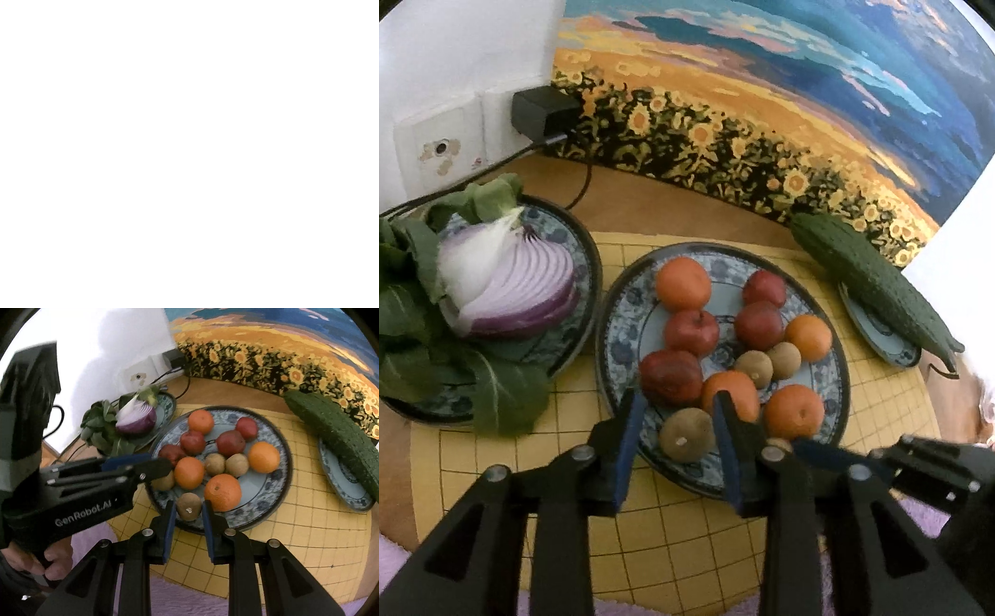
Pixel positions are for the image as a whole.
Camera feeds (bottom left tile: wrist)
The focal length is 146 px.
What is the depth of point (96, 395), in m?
0.30
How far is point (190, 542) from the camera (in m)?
0.14
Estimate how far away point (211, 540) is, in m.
0.07
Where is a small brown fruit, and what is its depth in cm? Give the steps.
Position in the image: (188, 506)
Endpoints: (189, 492), (189, 521)
Apparent size = 521 - 492 = 29 px
Real size ≈ 2.5 cm
Distance from the camera = focal length · real size / apparent size = 146 · 2.5 / 29 = 12.6 cm
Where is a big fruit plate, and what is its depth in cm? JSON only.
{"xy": [279, 440], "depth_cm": 15.0}
